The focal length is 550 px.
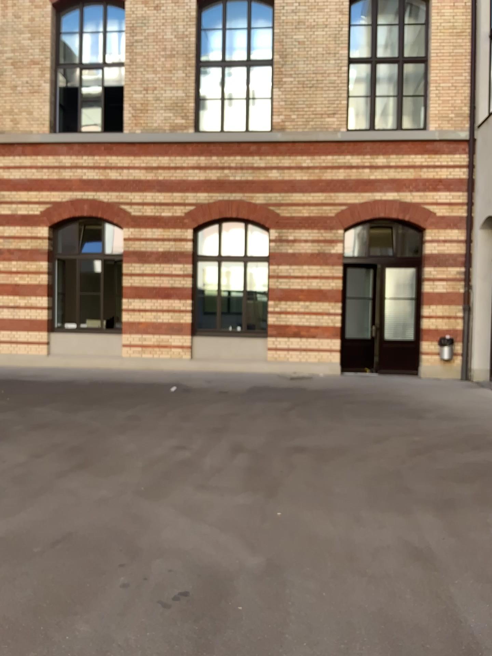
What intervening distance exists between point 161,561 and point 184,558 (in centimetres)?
13

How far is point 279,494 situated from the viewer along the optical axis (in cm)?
420

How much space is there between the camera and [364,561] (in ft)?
10.1

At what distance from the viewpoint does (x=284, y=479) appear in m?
4.57

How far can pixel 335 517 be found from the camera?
3.73 meters

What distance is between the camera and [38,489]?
434 cm

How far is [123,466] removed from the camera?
490 cm

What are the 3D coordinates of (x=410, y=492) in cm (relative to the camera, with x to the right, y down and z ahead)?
(126, 128, 425)

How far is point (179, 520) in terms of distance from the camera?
12.1ft

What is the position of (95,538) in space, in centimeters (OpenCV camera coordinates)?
(-94, 131, 339)

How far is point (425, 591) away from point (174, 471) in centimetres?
253

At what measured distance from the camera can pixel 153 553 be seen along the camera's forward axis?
3164 mm

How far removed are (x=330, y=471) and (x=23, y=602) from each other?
110 inches

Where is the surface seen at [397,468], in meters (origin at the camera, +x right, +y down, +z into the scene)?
(1.31, 1.25, 4.81)

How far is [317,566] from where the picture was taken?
119 inches
